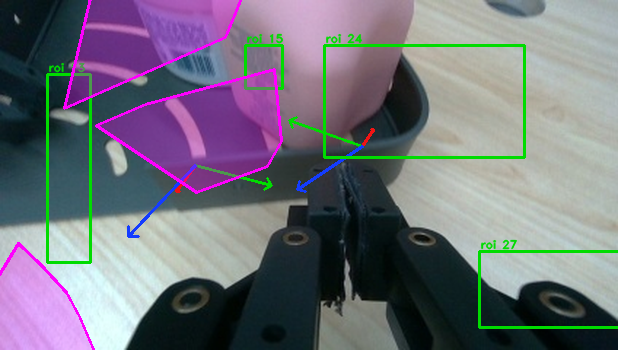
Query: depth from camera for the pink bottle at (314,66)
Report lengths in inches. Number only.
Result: 4.5
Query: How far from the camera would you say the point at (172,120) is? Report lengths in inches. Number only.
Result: 7.2
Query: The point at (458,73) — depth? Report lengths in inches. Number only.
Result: 8.2
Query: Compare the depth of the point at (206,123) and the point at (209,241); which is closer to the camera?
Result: point at (209,241)
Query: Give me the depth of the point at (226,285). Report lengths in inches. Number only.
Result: 5.4
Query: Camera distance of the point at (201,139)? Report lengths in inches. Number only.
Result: 6.9
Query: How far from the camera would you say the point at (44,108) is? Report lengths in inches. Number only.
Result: 7.3
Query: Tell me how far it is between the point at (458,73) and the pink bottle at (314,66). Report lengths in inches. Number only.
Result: 5.5
